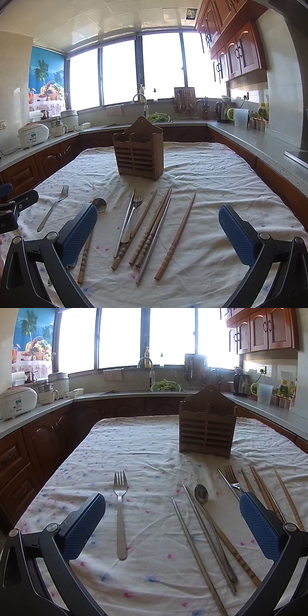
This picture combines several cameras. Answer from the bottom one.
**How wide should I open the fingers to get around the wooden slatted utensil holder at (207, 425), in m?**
Approx. 0.144m.

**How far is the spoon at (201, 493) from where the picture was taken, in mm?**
Approx. 271mm.

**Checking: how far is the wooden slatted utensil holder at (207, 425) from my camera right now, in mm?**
Approx. 402mm.

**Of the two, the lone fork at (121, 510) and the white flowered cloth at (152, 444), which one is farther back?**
The white flowered cloth.

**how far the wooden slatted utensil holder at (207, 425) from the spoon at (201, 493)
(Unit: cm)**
Approx. 19.2cm.

